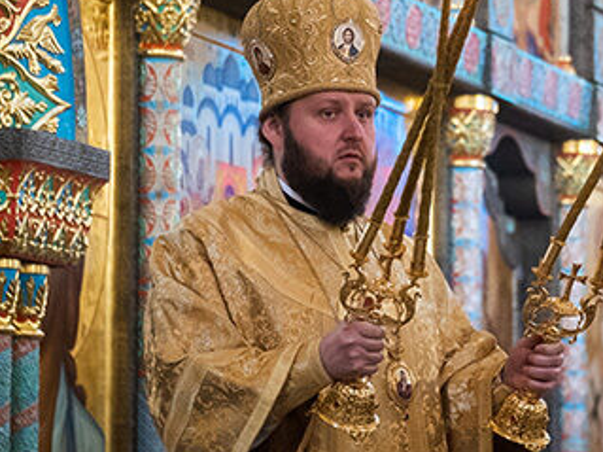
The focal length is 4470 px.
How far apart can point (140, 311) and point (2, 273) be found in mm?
2990

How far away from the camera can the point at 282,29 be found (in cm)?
934

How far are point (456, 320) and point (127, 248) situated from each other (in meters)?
6.34

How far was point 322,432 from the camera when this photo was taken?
8995 mm

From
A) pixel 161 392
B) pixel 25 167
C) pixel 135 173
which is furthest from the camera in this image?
pixel 135 173

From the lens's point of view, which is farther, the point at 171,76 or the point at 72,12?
the point at 171,76

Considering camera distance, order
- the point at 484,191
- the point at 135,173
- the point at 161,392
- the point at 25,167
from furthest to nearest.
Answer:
the point at 484,191, the point at 135,173, the point at 25,167, the point at 161,392

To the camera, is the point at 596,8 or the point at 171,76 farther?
the point at 596,8

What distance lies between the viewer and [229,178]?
17.3 meters

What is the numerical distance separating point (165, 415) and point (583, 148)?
16105 millimetres

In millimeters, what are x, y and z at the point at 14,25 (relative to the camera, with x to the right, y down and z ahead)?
(-815, -568, 12693)

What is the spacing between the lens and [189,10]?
52.5 ft

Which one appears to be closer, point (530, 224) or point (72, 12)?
point (72, 12)

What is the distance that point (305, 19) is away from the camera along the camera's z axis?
931 centimetres

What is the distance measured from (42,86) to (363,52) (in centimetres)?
349

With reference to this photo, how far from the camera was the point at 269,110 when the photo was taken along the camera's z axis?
9.41 metres

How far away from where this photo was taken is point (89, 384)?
50.8ft

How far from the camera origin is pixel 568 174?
2456 cm

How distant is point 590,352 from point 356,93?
57.0 feet

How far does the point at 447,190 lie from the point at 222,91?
4.71m

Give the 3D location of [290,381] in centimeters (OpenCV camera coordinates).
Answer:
(-2, 29, 830)

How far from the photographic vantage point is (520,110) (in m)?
22.9

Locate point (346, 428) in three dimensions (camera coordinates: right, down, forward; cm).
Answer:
(8, 37, 826)
